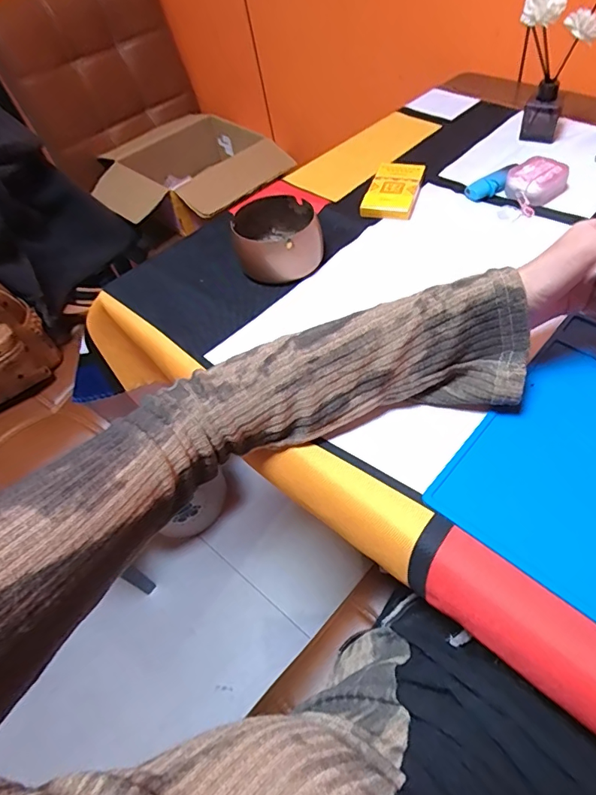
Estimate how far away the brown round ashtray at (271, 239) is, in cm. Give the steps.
Opposite edges: (232, 239), (323, 240)
Real size ≈ 9.1 cm
Apparent size = sqrt((323 - 232)^2 + (240 - 239)^2) = 91 px
Focal length ≈ 470 px
Distance from the camera = focal length * real size / apparent size = 470 * 9.1 / 91 = 47.0 cm
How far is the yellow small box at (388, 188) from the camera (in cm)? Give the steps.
Opposite edges: (361, 216), (425, 165)
Real size ≈ 9.4 cm
Apparent size = sqrt((425 - 361)^2 + (216 - 165)^2) = 82 px
Distance from the camera = focal length * real size / apparent size = 470 * 9.4 / 82 = 53.9 cm
